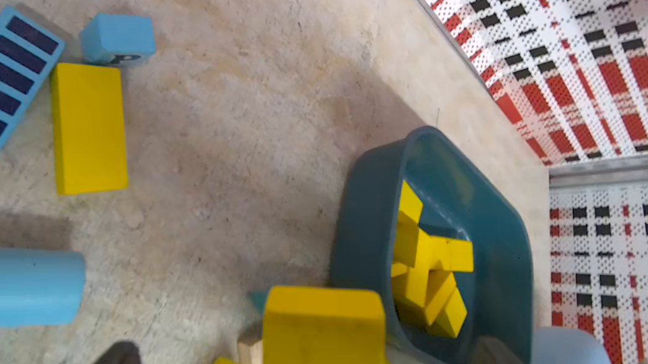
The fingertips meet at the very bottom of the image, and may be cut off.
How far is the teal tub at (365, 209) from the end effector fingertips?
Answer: 225 mm
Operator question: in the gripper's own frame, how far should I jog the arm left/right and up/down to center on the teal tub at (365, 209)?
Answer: 46 mm to the right, 107 mm down
